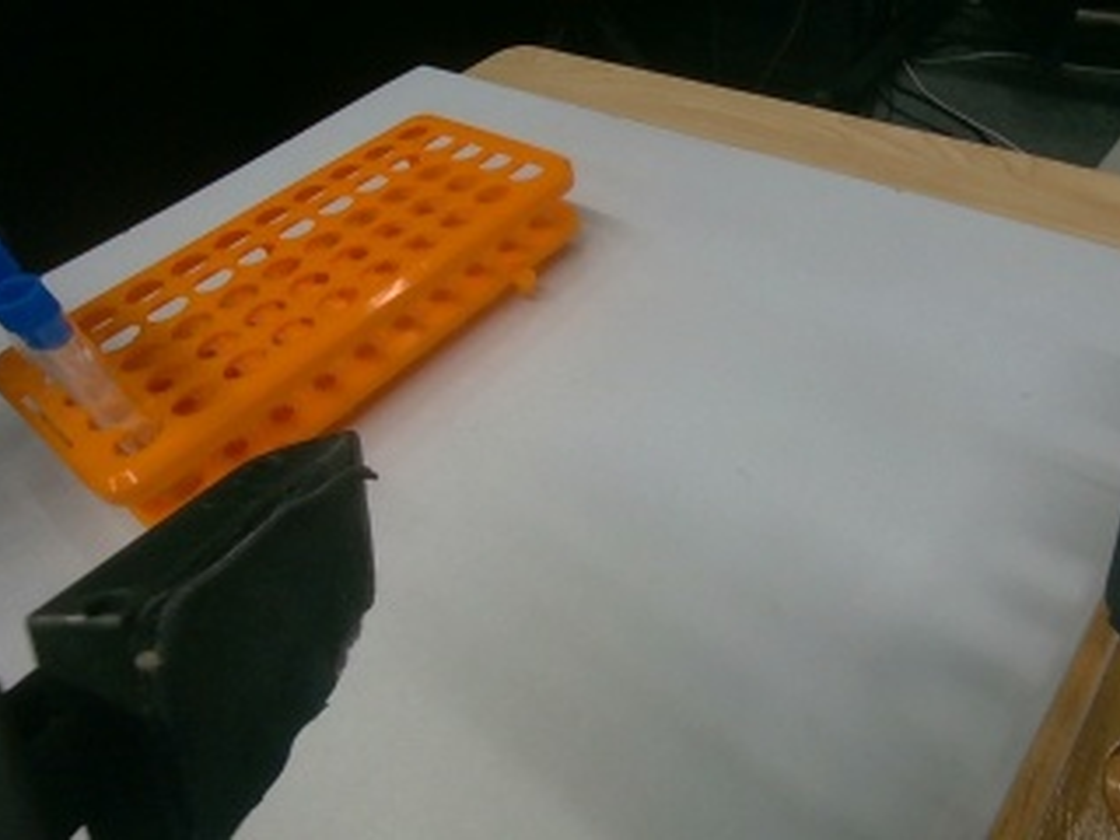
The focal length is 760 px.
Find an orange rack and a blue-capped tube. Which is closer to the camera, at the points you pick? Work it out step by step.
Orange rack: at (260, 330), depth ~ 30.9 cm
Blue-capped tube: at (19, 302), depth ~ 22.4 cm
Compare the depths: 22.4 < 30.9
Closer to the camera: blue-capped tube
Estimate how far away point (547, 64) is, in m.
0.61
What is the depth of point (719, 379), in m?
0.33
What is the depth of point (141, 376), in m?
0.30
